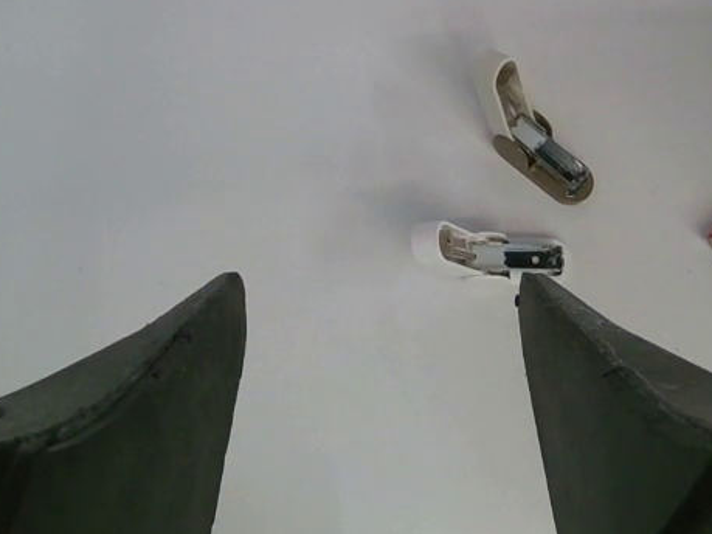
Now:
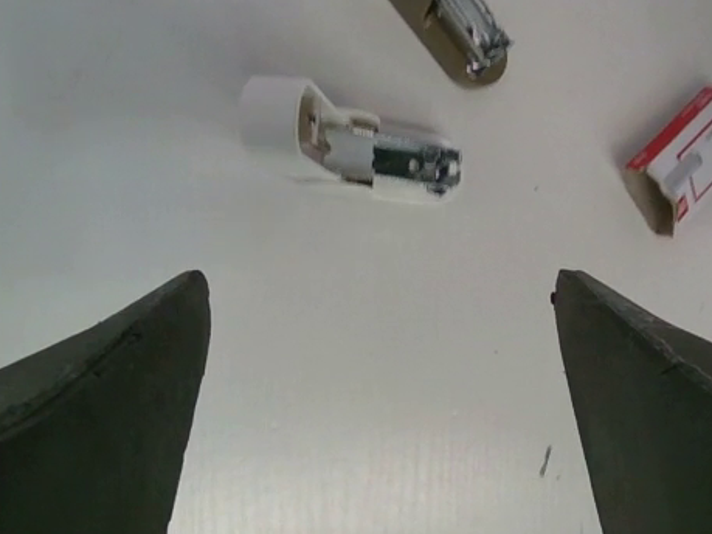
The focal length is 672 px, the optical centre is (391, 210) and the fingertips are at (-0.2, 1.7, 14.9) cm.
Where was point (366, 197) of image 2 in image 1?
[506, 284]
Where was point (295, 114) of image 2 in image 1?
[436, 241]
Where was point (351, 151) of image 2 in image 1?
[490, 256]
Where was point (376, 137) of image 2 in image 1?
[505, 245]
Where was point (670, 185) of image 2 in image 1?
out of view
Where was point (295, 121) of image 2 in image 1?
[437, 245]
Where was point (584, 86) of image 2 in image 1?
[663, 186]
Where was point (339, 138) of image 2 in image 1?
[480, 249]
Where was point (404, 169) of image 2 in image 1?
[529, 263]
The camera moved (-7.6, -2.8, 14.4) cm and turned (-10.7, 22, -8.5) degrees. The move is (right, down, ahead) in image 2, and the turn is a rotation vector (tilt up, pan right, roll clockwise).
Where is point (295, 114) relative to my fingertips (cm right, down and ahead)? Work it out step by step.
In image 1: (436, 241)
Lens distortion: small
Corrected for the turn = (436, 241) rotated by (10.7, -22, 8.5) degrees = (174, 99)
Disparity in x = 174 - 295 = -121 px
Pixels from centre = 174 - 391 = -217 px
Depth = (focal length * move right - pixels from centre * move ahead) / disparity = (672 * (-7.6) - (-217) * 14.4) / (-121) = (-5107.2 - (-3124.8)) / (-121) = -1982.4 / (-121) = 16.4 cm
Right of the camera = (x - centre x) * depth / focal length = (295 - 391) * 16.4 / 672 = -2.3 cm
Down from the camera = (y - centre y) * depth / focal length = (114 - 210) * 16.4 / 672 = -2.3 cm
Offset = (right, down, depth) - fingertips = (-2.3, -2.3, 16.4) - (-0.2, 1.7, 14.9) = (-2.1, -4.0, 1.5) cm
Between the fingers? no
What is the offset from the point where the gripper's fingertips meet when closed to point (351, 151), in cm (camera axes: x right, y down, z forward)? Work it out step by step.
In image 1: (490, 256)
Lens distortion: small
Corrected for the turn = (490, 256) rotated by (10.7, -22, 8.5) degrees = (230, 123)
Disparity in x = 230 - 351 = -121 px
Pixels from centre = 230 - 391 = -161 px
Depth = (focal length * move right - pixels from centre * move ahead) / disparity = (672 * (-7.6) - (-161) * 14.4) / (-121) = (-5107.2 - (-2318.4)) / (-121) = -2788.8 / (-121) = 23.0 cm
Right of the camera = (x - centre x) * depth / focal length = (351 - 391) * 23.0 / 672 = -1.4 cm
Down from the camera = (y - centre y) * depth / focal length = (151 - 210) * 23.0 / 672 = -2.0 cm
Offset = (right, down, depth) - fingertips = (-1.4, -2.0, 23.0) - (-0.2, 1.7, 14.9) = (-1.2, -3.7, 8.1) cm
Between the fingers? no
